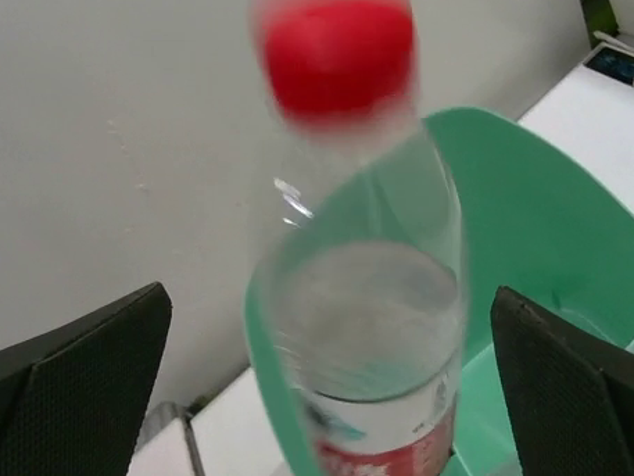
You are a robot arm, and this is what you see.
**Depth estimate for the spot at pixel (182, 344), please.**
Depth: 70.6 centimeters.

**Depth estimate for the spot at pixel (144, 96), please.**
Depth: 51.2 centimeters.

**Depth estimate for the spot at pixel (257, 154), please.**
Depth: 58.8 centimeters.

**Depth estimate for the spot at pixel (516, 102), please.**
Depth: 67.5 centimeters.

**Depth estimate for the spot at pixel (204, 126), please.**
Depth: 55.0 centimeters.

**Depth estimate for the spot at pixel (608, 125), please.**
Depth: 56.1 centimeters.

